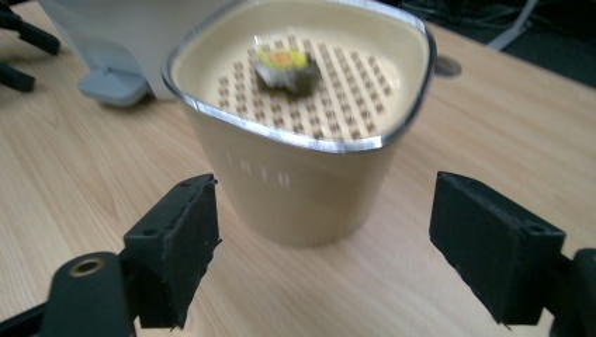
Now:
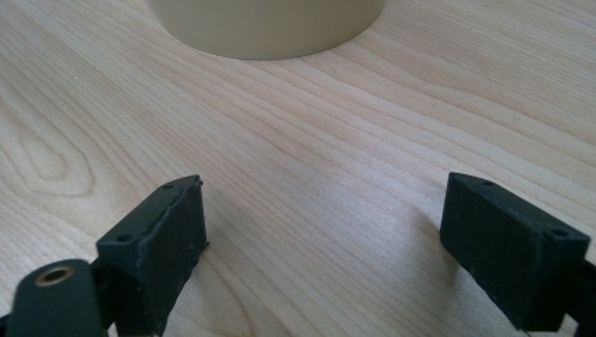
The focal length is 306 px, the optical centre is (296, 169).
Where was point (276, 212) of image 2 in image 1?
out of view
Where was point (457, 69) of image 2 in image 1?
[406, 270]
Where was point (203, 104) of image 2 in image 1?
[253, 275]
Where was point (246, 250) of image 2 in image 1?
out of view
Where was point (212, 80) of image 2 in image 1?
[260, 258]
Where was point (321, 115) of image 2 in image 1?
[319, 294]
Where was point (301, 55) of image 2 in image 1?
[314, 246]
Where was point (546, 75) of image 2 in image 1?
[460, 281]
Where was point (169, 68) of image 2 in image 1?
[236, 244]
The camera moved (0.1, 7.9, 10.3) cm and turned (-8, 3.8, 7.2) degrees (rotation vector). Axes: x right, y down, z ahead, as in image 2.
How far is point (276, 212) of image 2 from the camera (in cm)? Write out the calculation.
In image 1: out of view, so can't triangulate
Depth ≈ 10.6 cm
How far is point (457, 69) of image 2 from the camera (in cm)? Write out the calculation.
In image 1: (406, 270)
Lens distortion: small
Corrected for the turn = (406, 270) rotated by (8, -3.8, -7.2) degrees = (389, 210)
Parallax in y = 210 − 69 = 141 px
Pixels from centre = 210 − 169 = 41 px
Depth = (focal length × move down − pixels from centre × move ahead) ÷ parallax = (306 × 7.9 − 41 × 10.3) ÷ 141 = (2417.4 − 422.3) ÷ 141 = 1995.1 ÷ 141 = 14.1 cm
